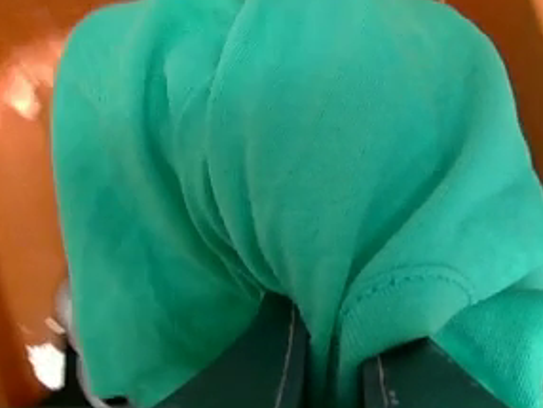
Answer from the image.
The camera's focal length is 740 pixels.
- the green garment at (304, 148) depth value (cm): 11.9
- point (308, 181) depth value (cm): 11.7
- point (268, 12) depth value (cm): 13.5
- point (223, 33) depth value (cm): 14.5
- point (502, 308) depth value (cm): 12.9
